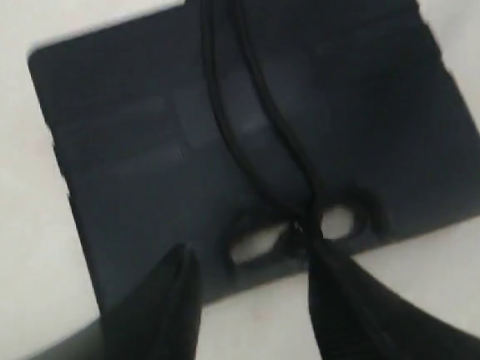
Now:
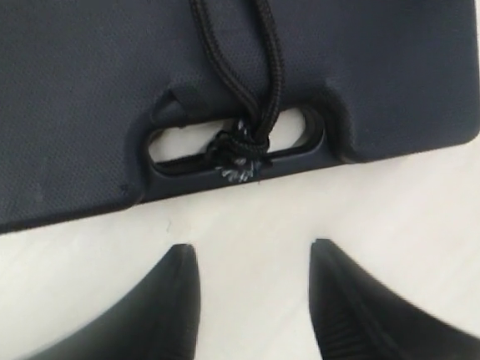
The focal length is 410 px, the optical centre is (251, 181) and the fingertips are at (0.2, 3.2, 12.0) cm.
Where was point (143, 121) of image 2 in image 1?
[224, 230]
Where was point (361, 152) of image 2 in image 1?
[399, 229]
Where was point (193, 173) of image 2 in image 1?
[266, 264]
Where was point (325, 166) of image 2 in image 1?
[374, 247]
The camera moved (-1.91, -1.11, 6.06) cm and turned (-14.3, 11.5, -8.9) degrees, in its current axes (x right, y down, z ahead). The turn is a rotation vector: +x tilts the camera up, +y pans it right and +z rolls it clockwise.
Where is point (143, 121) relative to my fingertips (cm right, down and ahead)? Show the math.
In image 1: (224, 230)
Lens distortion: small
Corrected for the turn = (224, 230) rotated by (14.3, -11.5, 8.9) degrees = (139, 116)
Shift in y = 116 − 121 = -5 px, too small to triangulate
Depth ≈ 19.8 cm
Right of the camera = (x − centre x) × depth / focal length = (143 − 251) × 19.8 / 410 = -5.2 cm
Down from the camera = (y − centre y) × depth / focal length = (121 − 181) × 19.8 / 410 = -2.9 cm
Offset = (right, down, depth) − fingertips = (-5.2, -2.9, 19.8) − (0.2, 3.2, 12.0) = (-5.4, -6.1, 7.8) cm
Between the fingers? no
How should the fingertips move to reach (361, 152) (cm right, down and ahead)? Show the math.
In image 1: (399, 229)
Lens distortion: small
Corrected for the turn = (399, 229) rotated by (14.3, -11.5, 8.9) degrees = (310, 141)
Shift in x = 310 − 361 = -51 px
Pixels from centre = 310 − 251 = 59 px
Depth = (focal length × move right − pixels from centre × move ahead) / shift = (410 × (-1.91) − 59 × 6.06) / (-51) = (-783.1 − 357.54) / (-51) = -1140.64 / (-51) = 22.4 cm
Right of the camera = (x − centre x) × depth / focal length = (361 − 251) × 22.4 / 410 = 6.0 cm
Down from the camera = (y − centre y) × depth / focal length = (152 − 181) × 22.4 / 410 = -1.6 cm
Offset = (right, down, depth) − fingertips = (6.0, -1.6, 22.4) − (0.2, 3.2, 12.0) = (5.8, -4.8, 10.4) cm
Between the fingers? no
